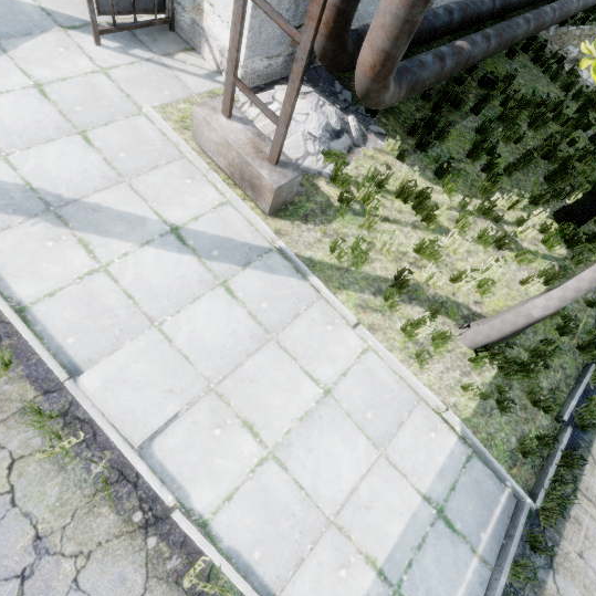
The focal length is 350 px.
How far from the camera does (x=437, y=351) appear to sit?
5.16 m

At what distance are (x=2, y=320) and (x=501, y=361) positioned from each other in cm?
651

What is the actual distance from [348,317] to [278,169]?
7.70 feet

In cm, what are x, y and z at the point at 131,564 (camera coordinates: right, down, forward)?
(-153, 246, 318)

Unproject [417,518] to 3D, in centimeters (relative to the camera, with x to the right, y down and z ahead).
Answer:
(144, 264, 407)

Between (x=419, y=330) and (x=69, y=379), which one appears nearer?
(x=69, y=379)

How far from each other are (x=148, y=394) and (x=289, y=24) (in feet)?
13.8

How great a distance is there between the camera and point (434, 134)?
794cm

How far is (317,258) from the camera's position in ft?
17.8

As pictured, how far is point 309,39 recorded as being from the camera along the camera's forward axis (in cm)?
378

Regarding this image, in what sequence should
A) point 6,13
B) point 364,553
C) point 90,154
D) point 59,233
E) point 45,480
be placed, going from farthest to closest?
point 6,13 > point 90,154 > point 59,233 > point 364,553 > point 45,480

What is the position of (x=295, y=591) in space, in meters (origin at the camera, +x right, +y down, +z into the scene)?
(-0.02, 2.96, 3.42)

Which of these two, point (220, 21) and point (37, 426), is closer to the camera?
point (37, 426)

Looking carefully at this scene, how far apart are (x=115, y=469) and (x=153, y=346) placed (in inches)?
51.3

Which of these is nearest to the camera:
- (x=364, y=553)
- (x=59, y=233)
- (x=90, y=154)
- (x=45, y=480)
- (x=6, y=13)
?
(x=45, y=480)

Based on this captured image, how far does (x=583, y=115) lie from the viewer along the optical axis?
10813 millimetres

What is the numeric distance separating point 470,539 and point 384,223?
475 cm

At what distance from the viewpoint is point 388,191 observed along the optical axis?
21.7 ft

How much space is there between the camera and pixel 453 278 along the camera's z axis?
588 centimetres

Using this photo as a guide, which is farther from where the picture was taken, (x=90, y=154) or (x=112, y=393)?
(x=90, y=154)

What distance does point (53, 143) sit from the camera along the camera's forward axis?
197 inches

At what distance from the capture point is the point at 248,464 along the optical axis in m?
3.84

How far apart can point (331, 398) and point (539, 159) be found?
28.2 ft
